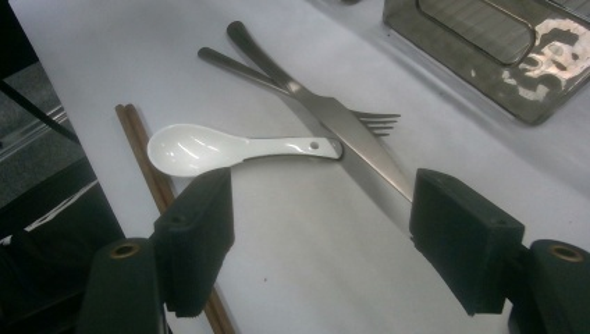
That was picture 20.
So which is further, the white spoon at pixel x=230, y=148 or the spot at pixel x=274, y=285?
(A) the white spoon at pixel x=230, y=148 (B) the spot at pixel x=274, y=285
(A) the white spoon at pixel x=230, y=148
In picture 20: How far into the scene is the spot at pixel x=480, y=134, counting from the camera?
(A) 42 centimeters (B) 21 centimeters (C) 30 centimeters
(B) 21 centimeters
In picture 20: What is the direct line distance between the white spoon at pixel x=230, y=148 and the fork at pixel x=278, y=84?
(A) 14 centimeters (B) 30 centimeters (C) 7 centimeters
(C) 7 centimeters
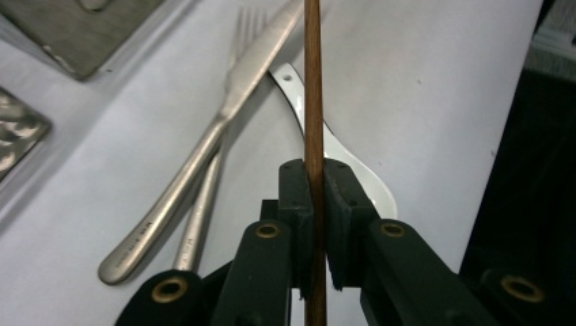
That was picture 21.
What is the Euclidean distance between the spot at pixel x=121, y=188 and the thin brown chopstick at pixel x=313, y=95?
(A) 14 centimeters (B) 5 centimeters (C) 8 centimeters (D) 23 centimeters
(A) 14 centimeters
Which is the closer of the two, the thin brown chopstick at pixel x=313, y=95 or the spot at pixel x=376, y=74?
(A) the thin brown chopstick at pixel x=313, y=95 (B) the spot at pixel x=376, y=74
(A) the thin brown chopstick at pixel x=313, y=95
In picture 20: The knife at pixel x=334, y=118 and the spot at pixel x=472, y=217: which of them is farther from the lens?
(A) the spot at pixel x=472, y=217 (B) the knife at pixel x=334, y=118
(B) the knife at pixel x=334, y=118
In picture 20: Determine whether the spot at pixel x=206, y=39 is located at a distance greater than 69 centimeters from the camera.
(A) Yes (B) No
(B) No
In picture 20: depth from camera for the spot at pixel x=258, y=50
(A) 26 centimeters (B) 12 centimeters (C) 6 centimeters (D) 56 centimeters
(A) 26 centimeters
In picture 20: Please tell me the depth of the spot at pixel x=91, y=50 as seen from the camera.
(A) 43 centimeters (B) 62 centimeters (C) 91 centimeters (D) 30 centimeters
(D) 30 centimeters
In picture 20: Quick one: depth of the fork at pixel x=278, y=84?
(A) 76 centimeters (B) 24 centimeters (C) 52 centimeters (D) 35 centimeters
(B) 24 centimeters
